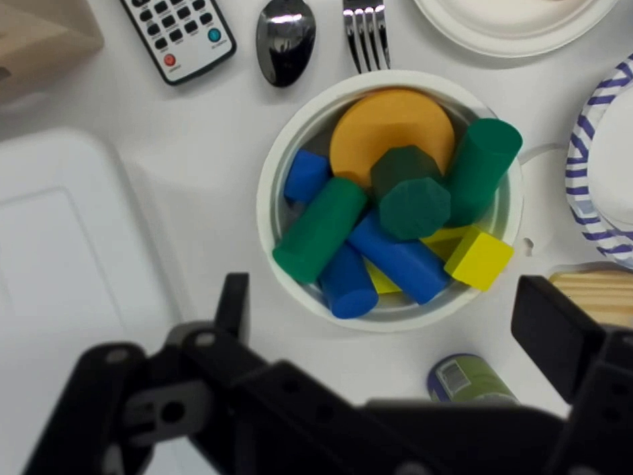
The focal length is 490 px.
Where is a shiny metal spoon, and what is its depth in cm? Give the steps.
Pixel: (285, 22)
Edge pixels: (256, 40), (314, 40)
Size in the image = 314 − 256 = 58 px
True size ≈ 3.6 cm
Distance = focal length × true size ÷ size in the image = 490 × 3.6 ÷ 58 = 30.4 cm
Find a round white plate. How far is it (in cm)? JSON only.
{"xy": [509, 25], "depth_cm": 31.3}
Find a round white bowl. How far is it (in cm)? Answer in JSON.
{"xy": [399, 314], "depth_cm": 30.6}
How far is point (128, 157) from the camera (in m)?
0.332
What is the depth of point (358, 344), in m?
0.367
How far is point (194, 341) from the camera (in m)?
0.113
